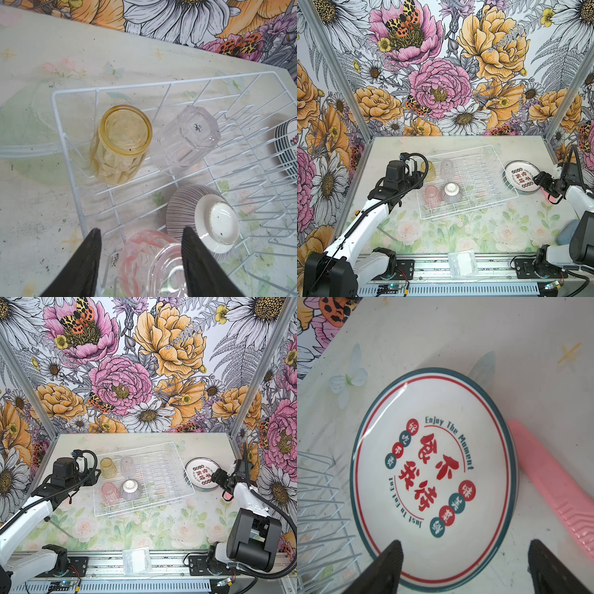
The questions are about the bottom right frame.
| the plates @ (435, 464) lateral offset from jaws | left: 3.0 cm |
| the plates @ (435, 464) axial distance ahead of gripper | 9.3 cm |
